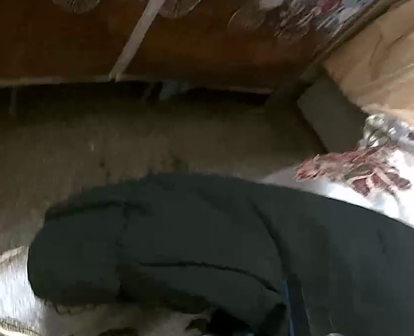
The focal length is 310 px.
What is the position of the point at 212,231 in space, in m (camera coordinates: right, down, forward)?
(0.002, 0.027, 0.131)

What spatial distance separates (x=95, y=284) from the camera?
10.5 cm

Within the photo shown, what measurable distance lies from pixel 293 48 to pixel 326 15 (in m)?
0.136

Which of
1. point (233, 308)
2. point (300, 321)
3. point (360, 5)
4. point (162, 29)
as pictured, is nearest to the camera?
point (300, 321)

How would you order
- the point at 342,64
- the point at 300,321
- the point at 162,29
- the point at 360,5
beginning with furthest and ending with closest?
the point at 342,64 → the point at 360,5 → the point at 162,29 → the point at 300,321

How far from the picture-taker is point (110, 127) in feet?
2.371

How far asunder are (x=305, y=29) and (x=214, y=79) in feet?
0.881

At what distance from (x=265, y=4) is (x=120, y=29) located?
0.296 meters

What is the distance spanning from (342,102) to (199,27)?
0.726m

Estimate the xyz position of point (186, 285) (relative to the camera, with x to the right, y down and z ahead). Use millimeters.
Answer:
(-9, 42, 106)

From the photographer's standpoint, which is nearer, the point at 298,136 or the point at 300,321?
the point at 300,321

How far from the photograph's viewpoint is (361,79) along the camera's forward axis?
0.988 meters

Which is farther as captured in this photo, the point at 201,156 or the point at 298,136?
the point at 298,136

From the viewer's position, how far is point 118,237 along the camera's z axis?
119 millimetres

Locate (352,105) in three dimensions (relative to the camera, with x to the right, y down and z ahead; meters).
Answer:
(0.531, -0.249, 1.030)

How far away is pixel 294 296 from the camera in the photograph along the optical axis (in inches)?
3.57

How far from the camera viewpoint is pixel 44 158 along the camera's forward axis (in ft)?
1.933

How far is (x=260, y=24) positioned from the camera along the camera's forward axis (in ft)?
2.020

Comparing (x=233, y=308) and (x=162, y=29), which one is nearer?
(x=233, y=308)

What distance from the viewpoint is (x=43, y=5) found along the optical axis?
1.173 ft

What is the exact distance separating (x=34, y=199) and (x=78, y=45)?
0.296 meters

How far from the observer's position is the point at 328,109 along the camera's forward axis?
1.115 m

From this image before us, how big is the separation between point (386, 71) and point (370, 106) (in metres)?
0.149
